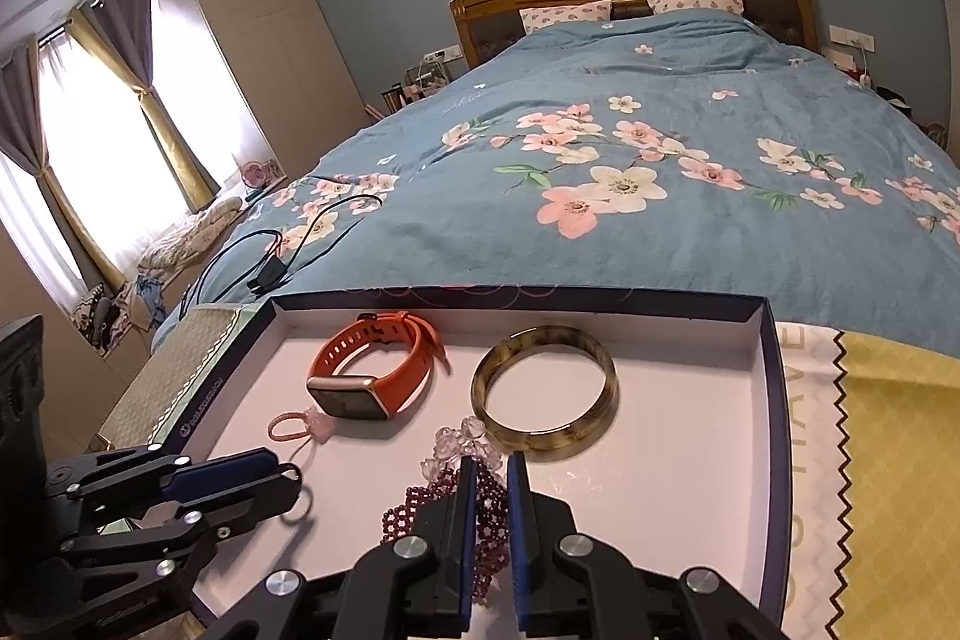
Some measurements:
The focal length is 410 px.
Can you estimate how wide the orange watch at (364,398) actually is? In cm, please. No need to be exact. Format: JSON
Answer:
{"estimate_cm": 7}
